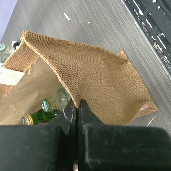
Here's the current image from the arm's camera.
[request] Would the hand remain short of the canvas bag at pixel (108,81) following a 40 mm forward move along its axis? (Y/N)
[reply] Y
[request] Is the canvas bag at pixel (108,81) left or right of the gripper, and by how much?
[reply] 44 mm right, approximately.
